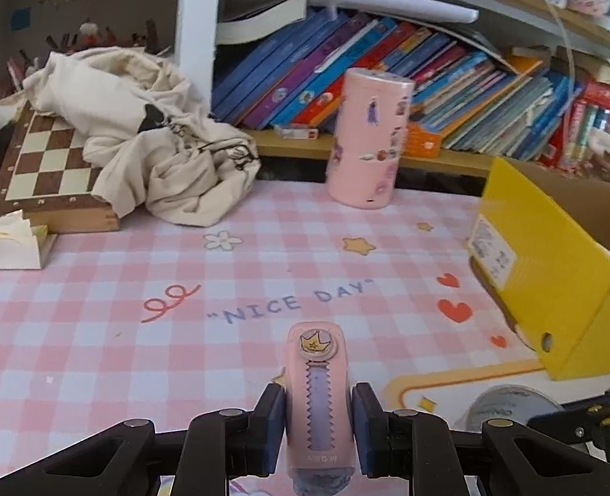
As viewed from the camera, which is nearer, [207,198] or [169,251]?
[169,251]

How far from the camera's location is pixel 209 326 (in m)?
0.331

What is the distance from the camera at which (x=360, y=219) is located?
1.691 ft

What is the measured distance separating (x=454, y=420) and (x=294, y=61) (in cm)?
51.0

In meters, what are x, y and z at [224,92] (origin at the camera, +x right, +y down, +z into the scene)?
(-0.116, -0.225, 0.592)

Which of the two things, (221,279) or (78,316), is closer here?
(78,316)

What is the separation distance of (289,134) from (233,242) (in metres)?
0.235

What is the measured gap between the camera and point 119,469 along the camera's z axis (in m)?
0.069

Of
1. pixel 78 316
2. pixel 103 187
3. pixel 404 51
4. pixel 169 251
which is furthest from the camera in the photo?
pixel 404 51

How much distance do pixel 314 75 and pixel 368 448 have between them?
585 millimetres

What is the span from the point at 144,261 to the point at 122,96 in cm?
17.3

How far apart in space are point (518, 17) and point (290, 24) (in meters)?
0.388

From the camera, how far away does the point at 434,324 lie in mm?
365

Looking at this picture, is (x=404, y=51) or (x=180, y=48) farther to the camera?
(x=404, y=51)

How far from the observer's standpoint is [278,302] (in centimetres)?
36.6

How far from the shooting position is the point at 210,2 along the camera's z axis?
1.461 feet

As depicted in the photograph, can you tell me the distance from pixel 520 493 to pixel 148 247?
40.7 cm

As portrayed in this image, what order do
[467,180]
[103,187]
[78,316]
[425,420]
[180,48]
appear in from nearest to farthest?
[425,420] → [78,316] → [103,187] → [180,48] → [467,180]

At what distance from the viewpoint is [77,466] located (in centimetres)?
7.2

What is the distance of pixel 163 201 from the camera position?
455 mm

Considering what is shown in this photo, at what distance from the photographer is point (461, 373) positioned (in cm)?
31.6

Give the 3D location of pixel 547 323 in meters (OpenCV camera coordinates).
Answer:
(0.212, 0.062, 0.333)

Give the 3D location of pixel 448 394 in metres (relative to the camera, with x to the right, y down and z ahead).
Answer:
(0.107, 0.108, 0.298)
